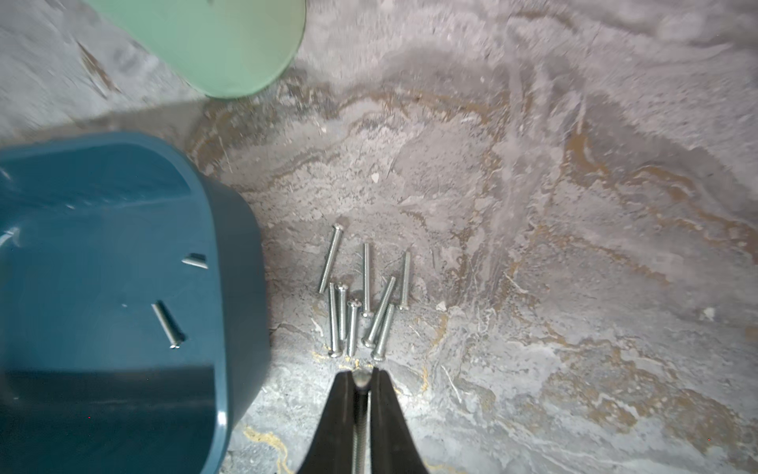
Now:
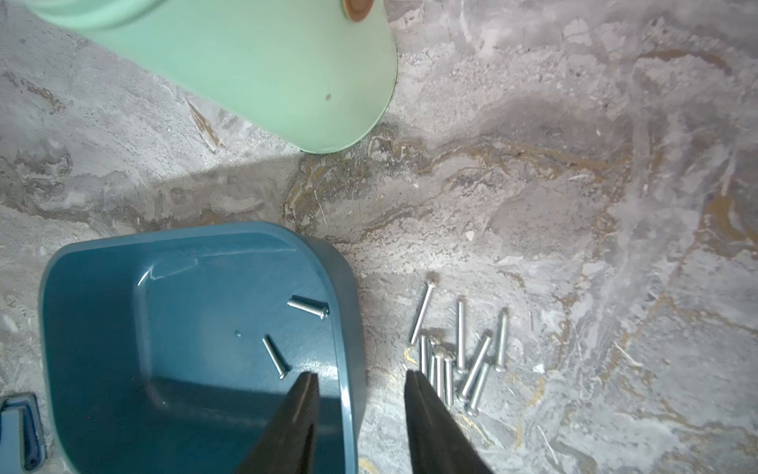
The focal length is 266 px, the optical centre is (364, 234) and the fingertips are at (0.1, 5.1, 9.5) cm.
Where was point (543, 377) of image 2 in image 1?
[445, 315]
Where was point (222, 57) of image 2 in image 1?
out of view
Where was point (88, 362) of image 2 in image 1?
out of view
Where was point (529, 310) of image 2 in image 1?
[430, 248]
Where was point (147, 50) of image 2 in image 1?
out of view
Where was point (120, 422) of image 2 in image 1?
out of view
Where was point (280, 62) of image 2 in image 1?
out of view
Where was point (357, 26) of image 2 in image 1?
out of view
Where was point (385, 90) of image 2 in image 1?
[293, 31]
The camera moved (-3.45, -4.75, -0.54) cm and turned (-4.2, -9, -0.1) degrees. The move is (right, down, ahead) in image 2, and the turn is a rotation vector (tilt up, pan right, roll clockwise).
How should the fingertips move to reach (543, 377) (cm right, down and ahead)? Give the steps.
Match in image 1: (445, 315)
Lens distortion: small
With the camera's turn undone = (445, 315) rotated by (4.2, 9, 0.1) degrees = (491, 299)
Shift in y = 299 − 377 = -78 px
Pixels from centre = 299 − 234 = 65 px
Depth = (focal length × move down − pixels from centre × move ahead) / shift = (266 × (-4.75) − 65 × (-0.54)) / (-78) = (-1263.5 − (-35.1)) / (-78) = -1228.4 / (-78) = 15.7 cm
Right of the camera ≈ 10.7 cm
Down from the camera ≈ 8.0 cm
From the fingertips = (right, down, depth) − fingertips = (10.7, 8.0, 15.7) − (0.1, 5.1, 9.5) = (10.6, 2.9, 6.2) cm
Between the fingers? no
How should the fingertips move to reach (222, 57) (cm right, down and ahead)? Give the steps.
Match in image 1: out of view, so can't triangulate
Depth by eye ≈ 9.1 cm
Right of the camera ≈ -4.8 cm
Down from the camera ≈ -5.6 cm
From the fingertips = (right, down, depth) − fingertips = (-4.8, -5.6, 9.1) − (0.1, 5.1, 9.5) = (-4.9, -10.7, -0.4) cm
Between the fingers? no
